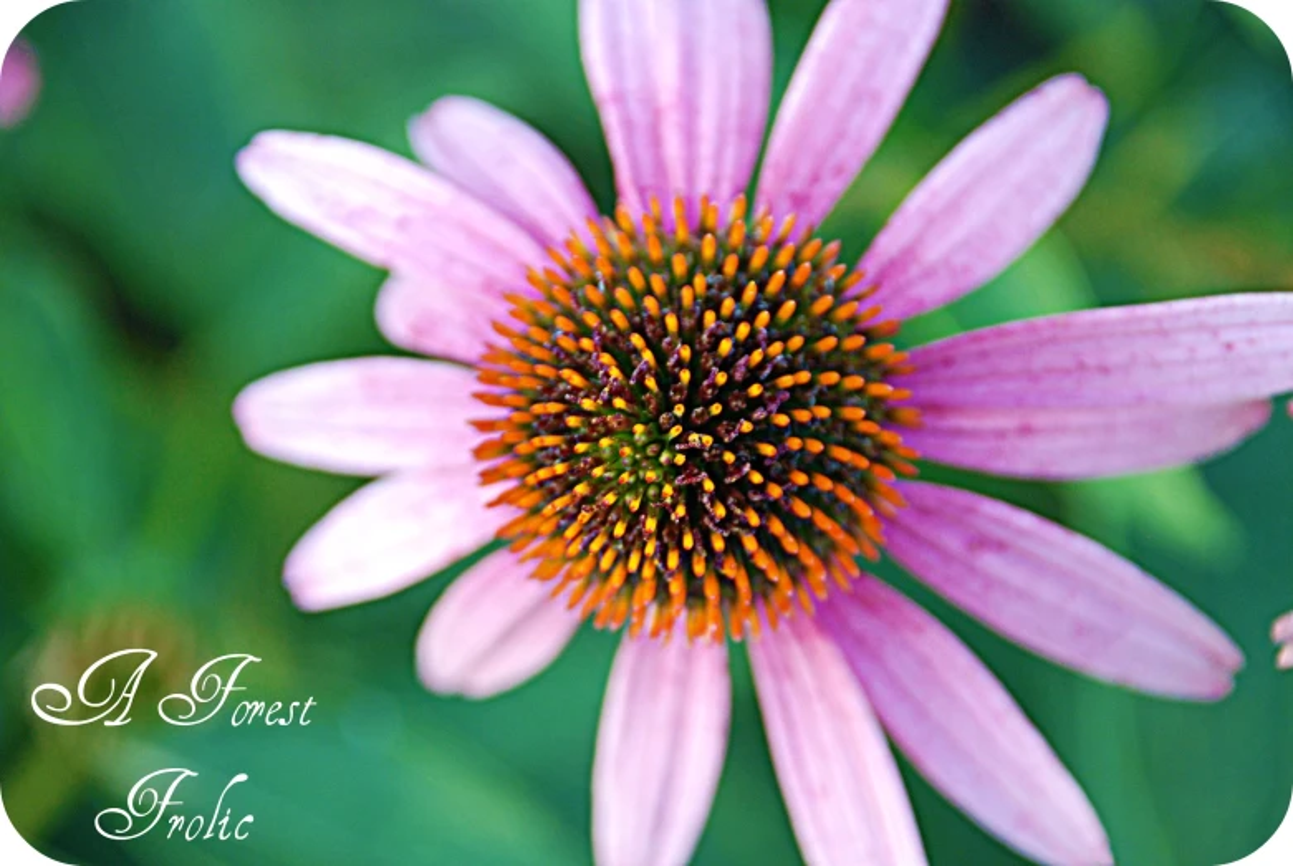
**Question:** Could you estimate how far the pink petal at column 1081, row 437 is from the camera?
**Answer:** 10.3 cm.

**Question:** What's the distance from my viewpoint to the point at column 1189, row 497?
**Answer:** 10.4 cm.

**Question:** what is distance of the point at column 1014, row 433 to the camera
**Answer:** 10.3 cm.

